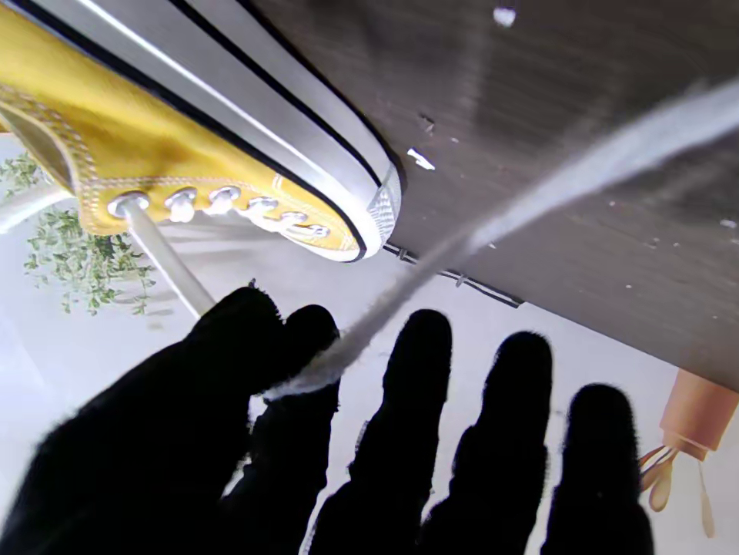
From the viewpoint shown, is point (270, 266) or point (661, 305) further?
point (270, 266)

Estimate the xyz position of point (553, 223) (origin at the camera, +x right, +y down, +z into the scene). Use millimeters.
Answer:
(81, -23, 190)

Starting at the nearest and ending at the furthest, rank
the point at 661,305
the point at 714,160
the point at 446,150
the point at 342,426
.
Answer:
the point at 714,160
the point at 446,150
the point at 661,305
the point at 342,426

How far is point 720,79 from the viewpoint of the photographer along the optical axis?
0.244ft

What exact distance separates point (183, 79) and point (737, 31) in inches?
4.07

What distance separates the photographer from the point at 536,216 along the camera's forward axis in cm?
19.0

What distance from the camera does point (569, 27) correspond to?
7.8cm

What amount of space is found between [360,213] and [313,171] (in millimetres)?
33

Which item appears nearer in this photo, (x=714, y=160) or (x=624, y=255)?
(x=714, y=160)

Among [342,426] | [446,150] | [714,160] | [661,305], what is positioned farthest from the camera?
[342,426]

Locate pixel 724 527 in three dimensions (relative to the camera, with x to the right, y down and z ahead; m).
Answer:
(0.380, 0.266, 0.444)

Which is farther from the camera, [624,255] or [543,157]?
[624,255]

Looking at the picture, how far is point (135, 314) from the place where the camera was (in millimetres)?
476

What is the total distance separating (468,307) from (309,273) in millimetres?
186

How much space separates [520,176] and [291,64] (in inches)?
3.36

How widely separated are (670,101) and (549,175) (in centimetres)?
5.7

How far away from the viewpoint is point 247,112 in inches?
4.46

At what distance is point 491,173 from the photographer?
16.0 cm

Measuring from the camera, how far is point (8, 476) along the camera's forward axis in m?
0.455

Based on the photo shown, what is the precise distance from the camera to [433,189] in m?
0.214

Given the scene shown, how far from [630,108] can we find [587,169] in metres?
0.036

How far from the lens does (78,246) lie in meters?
0.490

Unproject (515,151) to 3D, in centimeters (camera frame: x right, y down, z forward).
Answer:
(4.5, -3.9, 13.5)
